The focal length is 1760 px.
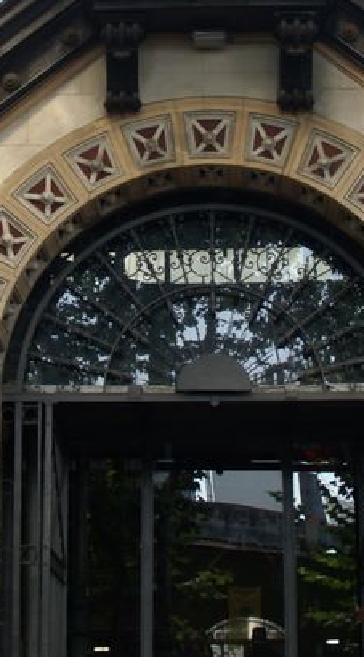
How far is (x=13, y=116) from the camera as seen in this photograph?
1952 centimetres

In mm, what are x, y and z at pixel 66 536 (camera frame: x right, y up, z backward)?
(-1287, -2300, -20022)

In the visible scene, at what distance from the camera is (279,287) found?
63.9ft

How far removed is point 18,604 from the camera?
18527mm

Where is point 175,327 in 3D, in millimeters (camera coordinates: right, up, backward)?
(-70, 12, -19348)

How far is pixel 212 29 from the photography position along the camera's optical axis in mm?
19624

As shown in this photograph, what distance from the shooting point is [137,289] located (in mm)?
19511

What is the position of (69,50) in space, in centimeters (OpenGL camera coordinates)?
(-127, 313, -1968)

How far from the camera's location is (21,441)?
18.8 m

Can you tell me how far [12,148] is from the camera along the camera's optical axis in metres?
19.5

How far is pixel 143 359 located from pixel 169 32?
372 centimetres

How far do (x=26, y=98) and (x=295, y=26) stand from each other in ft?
10.2

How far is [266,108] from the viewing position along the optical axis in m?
19.5

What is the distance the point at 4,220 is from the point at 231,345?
111 inches

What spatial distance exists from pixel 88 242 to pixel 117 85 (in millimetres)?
1781

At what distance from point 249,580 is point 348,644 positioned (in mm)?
1296

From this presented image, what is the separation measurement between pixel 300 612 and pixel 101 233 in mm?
4753

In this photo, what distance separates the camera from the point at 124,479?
20.6 meters
